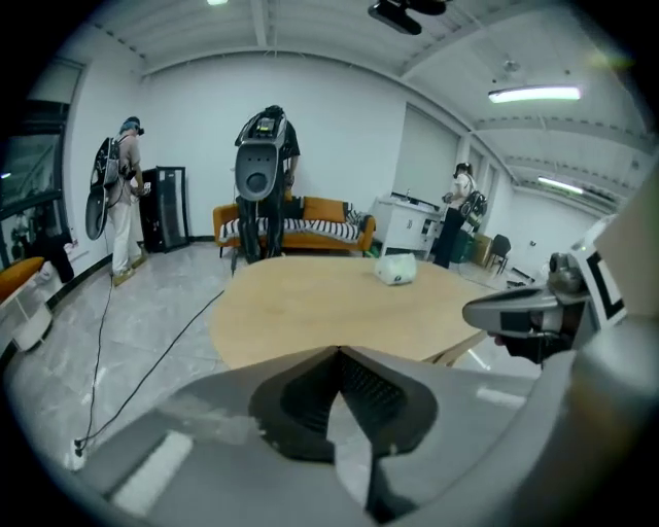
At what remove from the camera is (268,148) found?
2.970ft

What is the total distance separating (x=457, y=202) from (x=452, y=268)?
1.160 metres

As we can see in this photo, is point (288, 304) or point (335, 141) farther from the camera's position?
point (335, 141)

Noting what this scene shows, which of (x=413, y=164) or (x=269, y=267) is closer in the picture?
(x=269, y=267)

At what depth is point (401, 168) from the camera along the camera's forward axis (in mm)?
2113

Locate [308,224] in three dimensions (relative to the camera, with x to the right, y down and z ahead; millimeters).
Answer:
(-273, -451, 1579)

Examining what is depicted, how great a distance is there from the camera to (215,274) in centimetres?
120.2

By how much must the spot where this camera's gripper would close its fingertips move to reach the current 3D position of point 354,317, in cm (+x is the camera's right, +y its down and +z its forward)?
(3.9, 6.1, 23.7)

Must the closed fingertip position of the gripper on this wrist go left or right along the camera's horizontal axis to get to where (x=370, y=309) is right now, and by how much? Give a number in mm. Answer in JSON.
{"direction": "right", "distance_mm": 82}

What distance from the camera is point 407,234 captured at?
2.096 meters

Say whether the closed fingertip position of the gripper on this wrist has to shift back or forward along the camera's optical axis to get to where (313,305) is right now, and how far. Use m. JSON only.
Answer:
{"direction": "forward", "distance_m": 0.257}

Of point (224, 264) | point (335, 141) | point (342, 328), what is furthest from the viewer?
point (335, 141)

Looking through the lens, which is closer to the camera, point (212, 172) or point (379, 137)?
point (212, 172)

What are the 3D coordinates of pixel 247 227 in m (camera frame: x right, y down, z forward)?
(-0.803, -0.370, 1.304)

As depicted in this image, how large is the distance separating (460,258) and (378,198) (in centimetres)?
202.9

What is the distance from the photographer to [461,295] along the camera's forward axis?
0.492 meters

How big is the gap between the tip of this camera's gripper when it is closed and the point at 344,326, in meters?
0.221

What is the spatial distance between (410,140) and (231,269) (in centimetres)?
303.9

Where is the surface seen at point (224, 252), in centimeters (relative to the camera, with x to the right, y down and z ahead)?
(-129.0, -18.0, 160.7)

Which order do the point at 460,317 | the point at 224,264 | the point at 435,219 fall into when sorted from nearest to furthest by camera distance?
the point at 460,317
the point at 224,264
the point at 435,219

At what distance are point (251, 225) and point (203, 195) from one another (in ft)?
3.618

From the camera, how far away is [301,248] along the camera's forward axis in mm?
1737

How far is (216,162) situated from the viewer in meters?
1.420

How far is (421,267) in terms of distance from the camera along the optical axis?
2.294 ft

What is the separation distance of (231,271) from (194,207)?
49.71 inches

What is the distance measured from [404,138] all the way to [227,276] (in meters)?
2.980

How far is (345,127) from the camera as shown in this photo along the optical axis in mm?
1598
